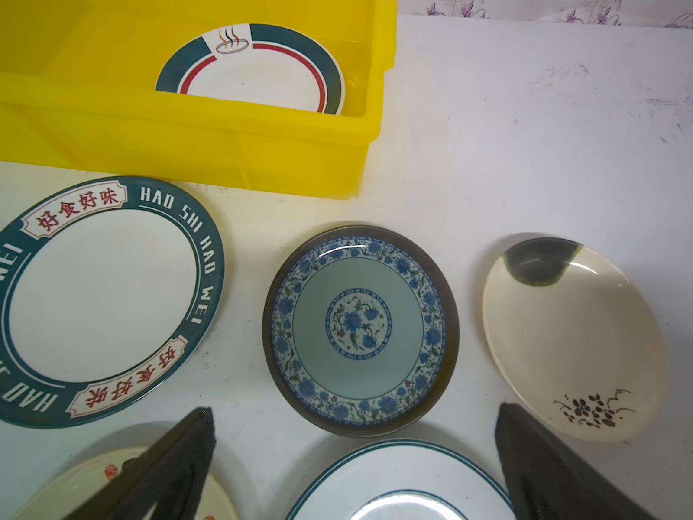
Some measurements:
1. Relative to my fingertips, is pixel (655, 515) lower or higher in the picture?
Lower.
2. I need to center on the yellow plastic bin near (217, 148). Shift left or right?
left
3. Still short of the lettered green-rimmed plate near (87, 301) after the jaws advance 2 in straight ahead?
Yep.
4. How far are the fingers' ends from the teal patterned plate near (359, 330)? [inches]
5.5
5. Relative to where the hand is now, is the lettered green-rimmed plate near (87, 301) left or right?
left
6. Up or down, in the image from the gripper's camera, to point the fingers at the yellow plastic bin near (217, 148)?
up
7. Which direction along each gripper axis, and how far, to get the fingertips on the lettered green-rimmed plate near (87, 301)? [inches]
8.1 to the left, then 1.6 down, then 5.0 forward
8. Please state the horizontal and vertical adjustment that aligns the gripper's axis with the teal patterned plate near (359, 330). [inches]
0.1 to the right, then 2.6 down
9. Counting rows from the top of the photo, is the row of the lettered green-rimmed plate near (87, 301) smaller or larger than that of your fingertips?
Smaller.
